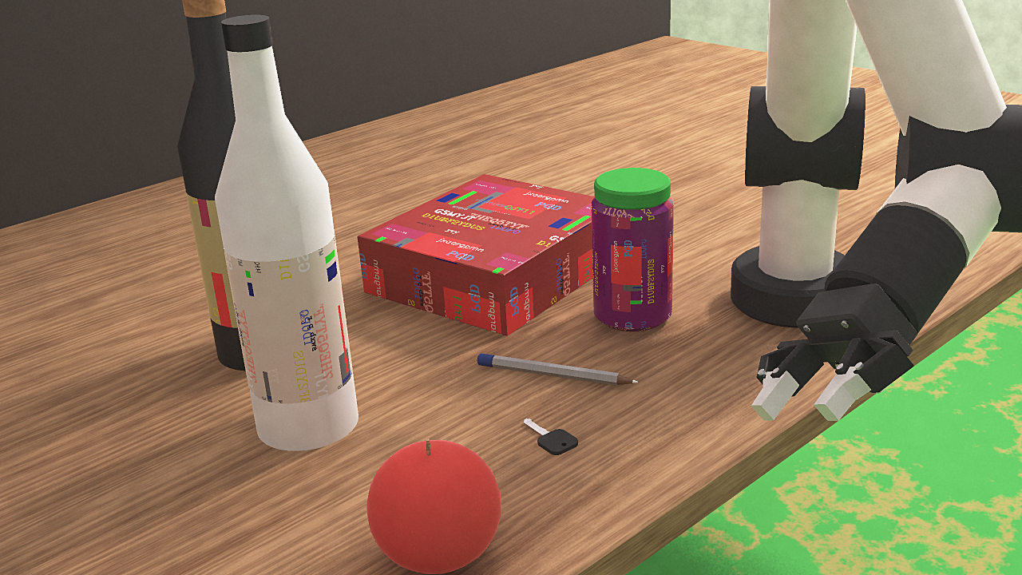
* **the jar est. width (cm):** 6.6
* **the jar max extent (cm):** 13.6
* **direct distance the box at <483, 252>–the pencil at <553, 370> (cm):** 14.2
* **est. distance the key at <552, 438> to the jar at <632, 248> (cm):** 18.9
